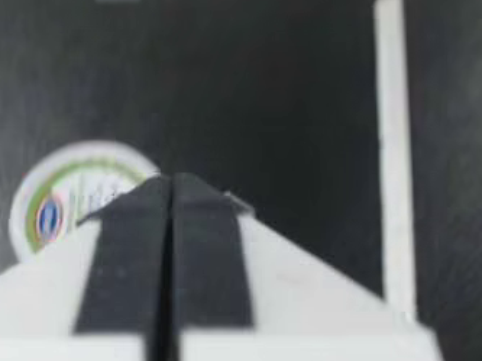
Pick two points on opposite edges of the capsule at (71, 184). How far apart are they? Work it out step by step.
Physical span ≈ 4.6 cm
Edges: (9, 226), (130, 146)
Apparent span = √((130 − 9)² + (226 − 146)²) = 145 px
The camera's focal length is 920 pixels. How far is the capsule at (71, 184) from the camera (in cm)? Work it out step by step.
Depth = focal length × physical span / apparent span = 920 × 4.6 / 145 = 29.2 cm
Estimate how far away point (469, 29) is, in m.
0.348
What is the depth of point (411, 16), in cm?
35.3
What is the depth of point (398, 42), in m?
0.348
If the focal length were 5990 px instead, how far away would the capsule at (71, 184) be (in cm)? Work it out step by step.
Depth = focal length × physical span / apparent span = 5990 × 4.6 / 145 = 190.0 cm
